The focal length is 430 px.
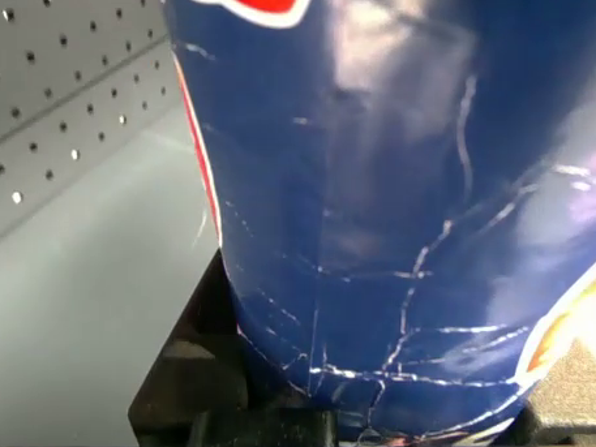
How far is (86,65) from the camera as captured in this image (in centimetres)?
29.7

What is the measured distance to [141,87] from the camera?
1.143ft

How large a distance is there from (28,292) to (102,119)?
141 millimetres

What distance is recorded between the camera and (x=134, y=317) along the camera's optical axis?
0.235 m

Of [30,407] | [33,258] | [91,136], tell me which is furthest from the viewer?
[91,136]

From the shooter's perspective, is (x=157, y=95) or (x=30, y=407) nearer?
(x=30, y=407)

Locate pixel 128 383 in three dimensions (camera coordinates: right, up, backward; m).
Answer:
(-0.083, -0.078, -0.211)

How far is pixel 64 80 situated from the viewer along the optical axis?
28.7cm

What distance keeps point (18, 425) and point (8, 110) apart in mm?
178

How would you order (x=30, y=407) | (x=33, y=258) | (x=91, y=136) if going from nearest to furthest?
1. (x=30, y=407)
2. (x=33, y=258)
3. (x=91, y=136)

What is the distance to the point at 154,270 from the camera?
25.7 centimetres

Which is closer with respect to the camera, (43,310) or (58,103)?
(43,310)

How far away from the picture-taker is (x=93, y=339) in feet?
0.739

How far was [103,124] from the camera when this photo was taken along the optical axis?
0.327m

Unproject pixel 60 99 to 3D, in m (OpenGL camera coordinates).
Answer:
(-0.157, 0.082, -0.289)

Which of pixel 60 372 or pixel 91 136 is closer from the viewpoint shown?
pixel 60 372

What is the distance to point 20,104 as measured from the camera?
26.6 cm

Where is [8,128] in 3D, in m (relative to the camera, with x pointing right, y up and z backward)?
(-0.175, 0.058, -0.265)

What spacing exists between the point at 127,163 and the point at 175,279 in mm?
120

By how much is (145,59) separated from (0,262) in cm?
18.2

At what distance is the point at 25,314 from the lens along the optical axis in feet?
0.769

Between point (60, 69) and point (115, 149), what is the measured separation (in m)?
0.070

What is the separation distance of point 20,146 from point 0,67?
1.94 inches
